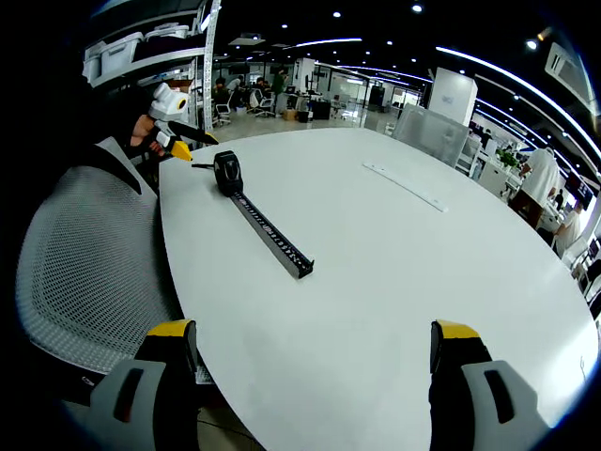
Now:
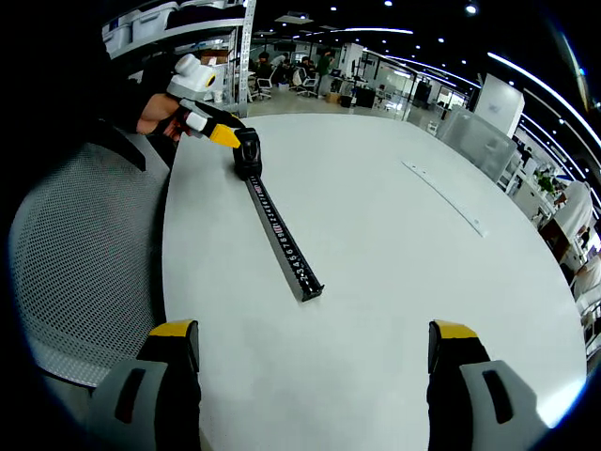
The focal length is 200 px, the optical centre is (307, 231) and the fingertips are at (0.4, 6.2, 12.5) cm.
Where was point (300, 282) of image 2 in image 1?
[294, 263]
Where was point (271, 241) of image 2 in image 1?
[264, 239]
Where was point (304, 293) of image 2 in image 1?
[300, 270]
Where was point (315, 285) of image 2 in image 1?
[306, 263]
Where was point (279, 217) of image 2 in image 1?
[265, 220]
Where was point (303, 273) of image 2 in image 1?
[295, 257]
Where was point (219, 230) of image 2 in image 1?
[216, 237]
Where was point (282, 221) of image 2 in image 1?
[269, 222]
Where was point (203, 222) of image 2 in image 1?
[200, 232]
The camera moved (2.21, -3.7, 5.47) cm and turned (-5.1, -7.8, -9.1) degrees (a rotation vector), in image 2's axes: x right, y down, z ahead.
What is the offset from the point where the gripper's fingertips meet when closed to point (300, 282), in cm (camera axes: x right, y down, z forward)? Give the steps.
In image 1: (294, 263)
Lens distortion: small
With the camera's turn undone = (294, 263) rotated by (5.1, 7.8, 9.1) degrees = (318, 245)
Disparity in y = 245 - 282 = -37 px
Pixels from centre = 245 - 231 = 14 px
Depth = (focal length * move down - pixels from centre * move ahead) / disparity = (200 * (-3.7) - 14 * 5.47) / (-37) = (-740 - 76.58) / (-37) = -816.58 / (-37) = 22.1 cm
Right of the camera ≈ -0.9 cm
Down from the camera ≈ 5.8 cm
From the fingertips = (right, down, depth) - fingertips = (-0.9, 5.8, 22.1) - (0.4, 6.2, 12.5) = (-1.3, -0.4, 9.6) cm
Would the fingertips close on that exact spot? no
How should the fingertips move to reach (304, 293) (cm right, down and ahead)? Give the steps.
In image 1: (300, 270)
Lens distortion: small
With the camera's turn undone = (300, 270) rotated by (5.1, 7.8, 9.1) degrees = (322, 252)
Disparity in y = 252 - 293 = -41 px
Pixels from centre = 252 - 231 = 21 px
Depth = (focal length * move down - pixels from centre * move ahead) / disparity = (200 * (-3.7) - 21 * 5.47) / (-41) = (-740 - 114.87) / (-41) = -854.87 / (-41) = 20.9 cm
Right of the camera ≈ -0.3 cm
Down from the camera ≈ 6.7 cm
From the fingertips = (right, down, depth) - fingertips = (-0.3, 6.7, 20.9) - (0.4, 6.2, 12.5) = (-0.7, 0.5, 8.4) cm
Would the fingertips close on that exact spot? no
